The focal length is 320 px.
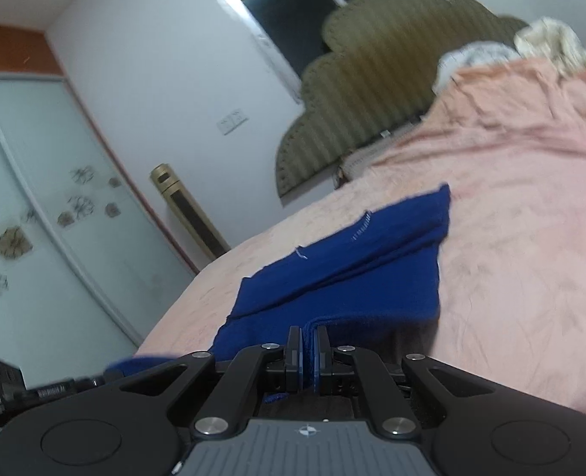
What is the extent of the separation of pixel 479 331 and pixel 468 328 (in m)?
0.01

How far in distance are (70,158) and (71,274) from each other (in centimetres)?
73.1

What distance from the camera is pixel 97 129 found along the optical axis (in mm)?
1783

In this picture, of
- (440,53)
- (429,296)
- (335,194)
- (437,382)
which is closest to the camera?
(437,382)

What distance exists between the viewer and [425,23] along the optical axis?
4.751 ft

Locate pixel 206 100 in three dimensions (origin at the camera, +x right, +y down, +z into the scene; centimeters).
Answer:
(-51.7, -82.1, 172.9)

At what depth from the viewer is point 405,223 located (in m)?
0.49

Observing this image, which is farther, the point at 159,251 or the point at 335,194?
the point at 159,251

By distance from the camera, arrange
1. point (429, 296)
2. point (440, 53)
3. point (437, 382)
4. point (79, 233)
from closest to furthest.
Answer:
point (437, 382) → point (429, 296) → point (79, 233) → point (440, 53)

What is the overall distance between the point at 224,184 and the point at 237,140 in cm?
27.7

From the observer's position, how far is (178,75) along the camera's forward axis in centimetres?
168.3

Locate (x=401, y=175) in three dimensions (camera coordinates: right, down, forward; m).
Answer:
(0.263, -0.155, 0.742)

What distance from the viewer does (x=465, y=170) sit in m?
0.52

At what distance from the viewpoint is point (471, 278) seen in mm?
304

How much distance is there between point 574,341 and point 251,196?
5.933 ft

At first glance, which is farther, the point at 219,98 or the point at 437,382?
the point at 219,98

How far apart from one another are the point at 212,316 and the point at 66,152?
1477 millimetres

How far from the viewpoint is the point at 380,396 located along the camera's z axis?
65 millimetres

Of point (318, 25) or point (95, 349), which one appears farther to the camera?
point (318, 25)

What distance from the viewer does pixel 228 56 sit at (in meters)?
1.65

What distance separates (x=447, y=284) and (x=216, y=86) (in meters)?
1.79

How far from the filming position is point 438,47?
4.892 ft

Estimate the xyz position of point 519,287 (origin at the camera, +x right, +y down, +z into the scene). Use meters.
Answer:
(0.215, 0.044, 0.246)
